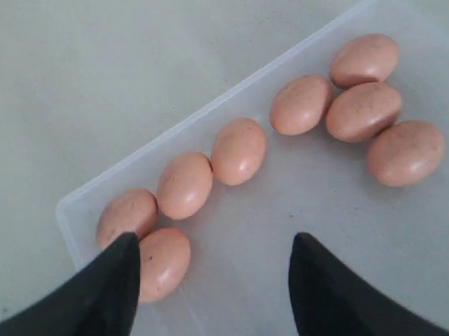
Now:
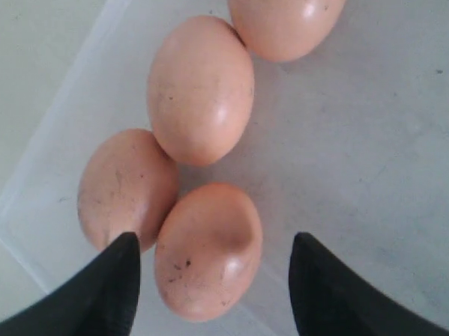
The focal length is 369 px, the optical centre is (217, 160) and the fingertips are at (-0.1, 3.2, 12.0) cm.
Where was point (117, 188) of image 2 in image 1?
[128, 211]
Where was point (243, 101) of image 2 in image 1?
[203, 194]
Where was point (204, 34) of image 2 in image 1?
[196, 158]
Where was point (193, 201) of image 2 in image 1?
[162, 232]
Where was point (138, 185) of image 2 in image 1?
[139, 214]
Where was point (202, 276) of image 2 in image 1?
[154, 267]
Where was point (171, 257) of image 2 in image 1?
[144, 252]
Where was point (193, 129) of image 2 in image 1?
[177, 197]
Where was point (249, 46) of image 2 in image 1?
[214, 171]
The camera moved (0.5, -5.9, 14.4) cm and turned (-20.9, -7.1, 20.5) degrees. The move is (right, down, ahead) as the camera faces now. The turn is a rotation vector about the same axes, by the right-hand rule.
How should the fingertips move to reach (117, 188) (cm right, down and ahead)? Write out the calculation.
Same point in image 1: (128, 211)
Lens distortion: small
With the camera's turn undone = (128, 211) rotated by (20.9, 7.1, -20.5) degrees = (174, 97)
Disparity in y = 97 − 188 = -91 px
Pixels from centre = 97 − 160 = -63 px
Depth = (focal length × move down − pixels from centre × move ahead) / disparity = (369 × (-5.9) − (-63) × 14.4) / (-91) = (-2177.1 − (-907.2)) / (-91) = -1269.9 / (-91) = 14.0 cm
Right of the camera = (x − centre x) × depth / focal length = (117 − 217) × 14.0 / 369 = -3.8 cm
Down from the camera = (y − centre y) × depth / focal length = (188 − 160) × 14.0 / 369 = 1.1 cm
From the fingertips = (right, down, depth) − fingertips = (-3.8, 1.1, 14.0) − (-0.1, 3.2, 12.0) = (-3.7, -2.1, 2.0) cm
Between the fingers? no
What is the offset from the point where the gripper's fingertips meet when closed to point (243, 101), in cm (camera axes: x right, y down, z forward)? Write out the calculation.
Same point in image 1: (203, 194)
Lens distortion: small
With the camera's turn undone = (203, 194) rotated by (20.9, 7.1, -20.5) degrees = (237, 54)
Disparity in y = 54 − 101 = -47 px
Pixels from centre = 54 − 160 = -106 px
Depth = (focal length × move down − pixels from centre × move ahead) / disparity = (369 × (-5.9) − (-106) × 14.4) / (-47) = (-2177.1 − (-1526.4)) / (-47) = -650.7 / (-47) = 13.8 cm
Right of the camera = (x − centre x) × depth / focal length = (243 − 217) × 13.8 / 369 = 1.0 cm
Down from the camera = (y − centre y) × depth / focal length = (101 − 160) × 13.8 / 369 = -2.2 cm
From the fingertips = (right, down, depth) − fingertips = (1.0, -2.2, 13.8) − (-0.1, 3.2, 12.0) = (1.1, -5.4, 1.8) cm
Between the fingers? no
